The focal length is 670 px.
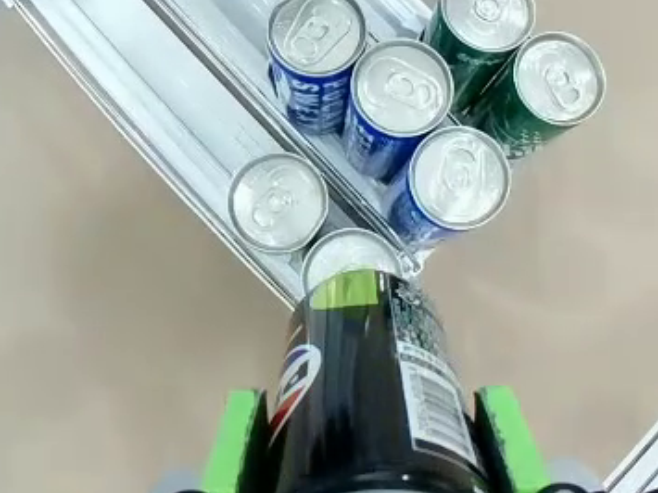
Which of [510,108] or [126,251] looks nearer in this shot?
[510,108]

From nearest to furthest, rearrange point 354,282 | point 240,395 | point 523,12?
point 240,395 → point 354,282 → point 523,12

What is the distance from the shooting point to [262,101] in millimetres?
460

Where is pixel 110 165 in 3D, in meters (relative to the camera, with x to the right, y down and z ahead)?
(-0.157, -0.056, 0.460)

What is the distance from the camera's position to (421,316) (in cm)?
17.5

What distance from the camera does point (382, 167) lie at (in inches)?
15.45

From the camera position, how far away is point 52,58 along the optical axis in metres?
0.46

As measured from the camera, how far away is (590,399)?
45.8 cm

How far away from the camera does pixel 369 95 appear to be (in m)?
0.32

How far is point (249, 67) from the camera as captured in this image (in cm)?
46.1

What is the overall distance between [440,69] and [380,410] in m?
0.24

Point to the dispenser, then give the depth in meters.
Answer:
(152, 62), 0.460 meters

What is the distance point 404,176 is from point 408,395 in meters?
0.21

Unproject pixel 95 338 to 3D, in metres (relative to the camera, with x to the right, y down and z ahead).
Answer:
(-0.166, 0.066, 0.453)

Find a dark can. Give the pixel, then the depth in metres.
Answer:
[358, 356], 0.146 metres

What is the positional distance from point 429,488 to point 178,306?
37.2 centimetres

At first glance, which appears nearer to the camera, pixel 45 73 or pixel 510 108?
pixel 510 108

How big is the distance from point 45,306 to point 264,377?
167 millimetres

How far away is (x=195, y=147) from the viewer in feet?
1.50
